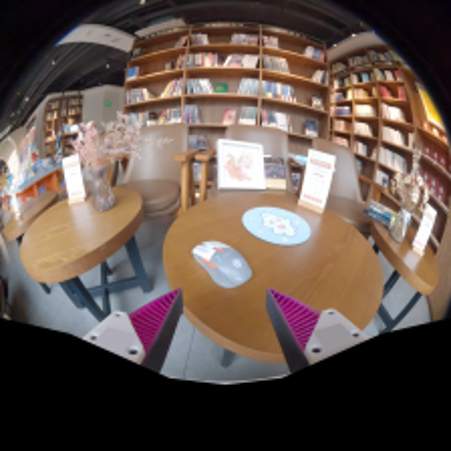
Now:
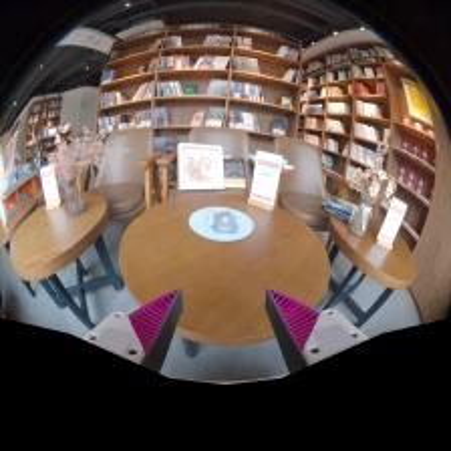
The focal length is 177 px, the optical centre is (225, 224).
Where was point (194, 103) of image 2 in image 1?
[225, 102]
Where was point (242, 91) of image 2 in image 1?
[274, 91]
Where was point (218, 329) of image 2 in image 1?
hidden
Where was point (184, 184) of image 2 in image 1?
[224, 182]
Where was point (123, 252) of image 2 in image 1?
[169, 255]
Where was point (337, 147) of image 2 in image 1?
[365, 151]
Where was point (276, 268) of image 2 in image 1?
[340, 275]
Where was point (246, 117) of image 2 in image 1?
[279, 117]
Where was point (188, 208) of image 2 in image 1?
[237, 207]
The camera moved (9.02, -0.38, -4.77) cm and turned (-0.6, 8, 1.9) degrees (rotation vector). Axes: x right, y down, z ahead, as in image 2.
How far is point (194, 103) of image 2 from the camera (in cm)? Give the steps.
Match in image 1: (225, 102)
Lens distortion: too large to triangulate
Depth by eye ≈ 180.7 cm
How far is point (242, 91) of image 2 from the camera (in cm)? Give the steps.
Match in image 1: (274, 91)
Lens distortion: too large to triangulate
Depth by eye ≈ 156.1 cm
